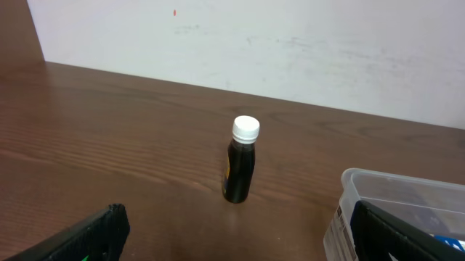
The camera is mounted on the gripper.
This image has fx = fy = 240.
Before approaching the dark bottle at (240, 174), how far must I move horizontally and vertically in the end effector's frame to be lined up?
Right by 0.7 cm / down by 9.8 cm

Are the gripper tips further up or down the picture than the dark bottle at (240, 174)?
Down

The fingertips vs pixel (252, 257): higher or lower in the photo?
Higher

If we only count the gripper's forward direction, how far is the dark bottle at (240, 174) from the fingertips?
About 16.0 cm

